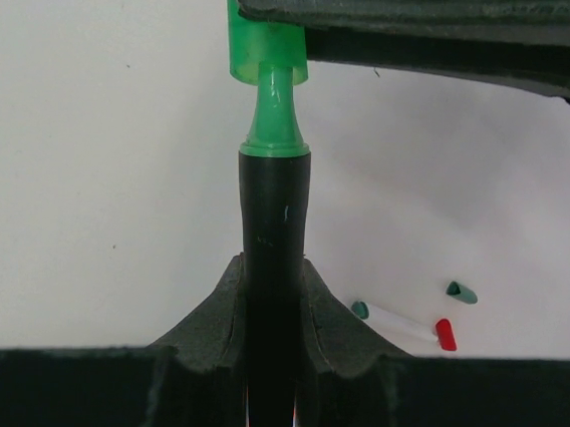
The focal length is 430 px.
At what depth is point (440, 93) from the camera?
0.274 metres

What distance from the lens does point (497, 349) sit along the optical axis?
428 millimetres

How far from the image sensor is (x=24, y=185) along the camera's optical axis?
174mm

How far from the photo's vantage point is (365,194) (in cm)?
27.1

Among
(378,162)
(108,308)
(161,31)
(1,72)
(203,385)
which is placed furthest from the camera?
(378,162)

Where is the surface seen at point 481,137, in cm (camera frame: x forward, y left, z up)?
(30.8, -13.9, 5.4)

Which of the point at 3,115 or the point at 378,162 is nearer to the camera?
the point at 3,115

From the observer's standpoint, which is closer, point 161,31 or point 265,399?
point 265,399

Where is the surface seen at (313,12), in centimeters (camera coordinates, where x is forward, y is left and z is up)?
(8.2, -0.5, 3.8)

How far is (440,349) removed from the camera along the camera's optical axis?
371mm

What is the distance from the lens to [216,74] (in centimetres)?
19.9

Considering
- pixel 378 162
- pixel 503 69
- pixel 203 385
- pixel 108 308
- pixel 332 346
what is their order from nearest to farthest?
pixel 203 385 → pixel 332 346 → pixel 503 69 → pixel 108 308 → pixel 378 162

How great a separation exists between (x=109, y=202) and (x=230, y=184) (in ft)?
0.193

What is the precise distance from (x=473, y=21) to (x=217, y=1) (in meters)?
0.144

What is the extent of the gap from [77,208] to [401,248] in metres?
0.210

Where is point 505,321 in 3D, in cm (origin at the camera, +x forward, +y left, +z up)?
(41.7, -21.2, -10.4)

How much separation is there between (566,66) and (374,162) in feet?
0.557

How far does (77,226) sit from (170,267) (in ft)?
0.162

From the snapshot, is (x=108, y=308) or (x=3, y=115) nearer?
(x=3, y=115)

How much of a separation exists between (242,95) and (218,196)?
52mm

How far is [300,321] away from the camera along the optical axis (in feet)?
0.302

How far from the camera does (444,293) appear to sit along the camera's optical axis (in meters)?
0.349

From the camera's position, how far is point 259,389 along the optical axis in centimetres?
10.6
